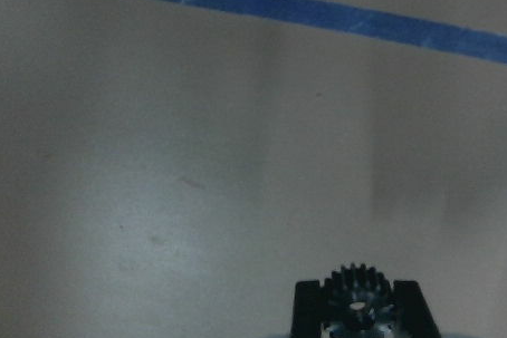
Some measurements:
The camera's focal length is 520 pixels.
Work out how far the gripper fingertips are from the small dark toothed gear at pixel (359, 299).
1 centimetre
